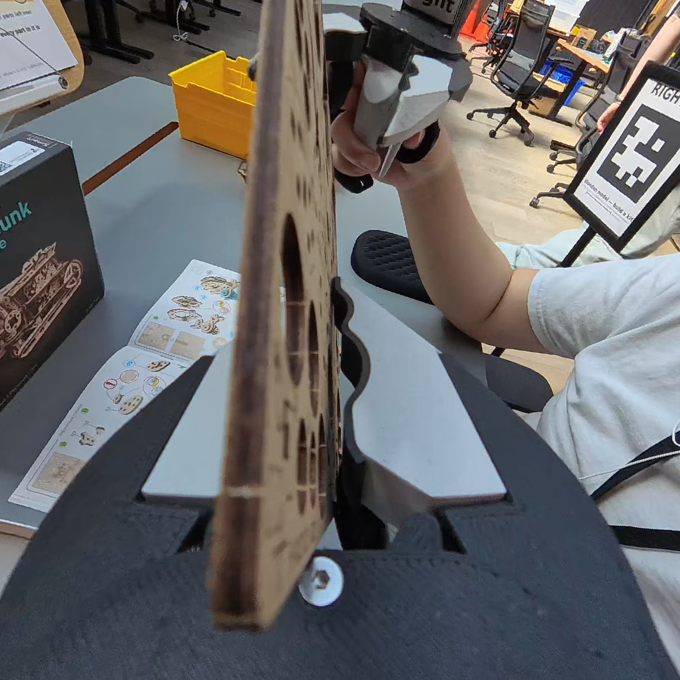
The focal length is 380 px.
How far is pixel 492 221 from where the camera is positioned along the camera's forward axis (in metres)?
2.44

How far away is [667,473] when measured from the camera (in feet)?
1.00

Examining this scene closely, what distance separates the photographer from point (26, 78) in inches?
14.68

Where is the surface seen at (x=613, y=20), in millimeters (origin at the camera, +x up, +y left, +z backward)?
(4131, -3521, -4677)

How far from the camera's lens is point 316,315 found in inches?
3.05

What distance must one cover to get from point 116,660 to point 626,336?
43.2 centimetres

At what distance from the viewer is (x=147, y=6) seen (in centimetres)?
344.3

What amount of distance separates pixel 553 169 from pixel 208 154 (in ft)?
12.02

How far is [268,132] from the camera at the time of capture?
0.04 meters

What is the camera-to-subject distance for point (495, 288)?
1.460 feet

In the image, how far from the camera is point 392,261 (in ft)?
1.83

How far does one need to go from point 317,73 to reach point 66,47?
20.77 inches

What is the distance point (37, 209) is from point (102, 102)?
0.57m

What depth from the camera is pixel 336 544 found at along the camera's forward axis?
0.32 meters

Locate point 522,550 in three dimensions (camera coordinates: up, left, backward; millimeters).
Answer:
(-31, -27, -60)

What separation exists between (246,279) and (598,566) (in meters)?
0.06

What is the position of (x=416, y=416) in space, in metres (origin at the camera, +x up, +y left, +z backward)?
(-0.015, -0.016, -0.080)

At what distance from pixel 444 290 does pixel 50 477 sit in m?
0.41
